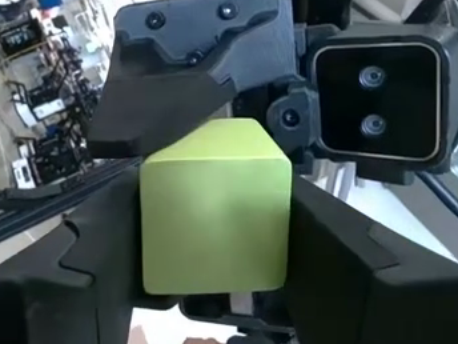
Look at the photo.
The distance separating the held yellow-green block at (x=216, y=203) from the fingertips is 24mm.
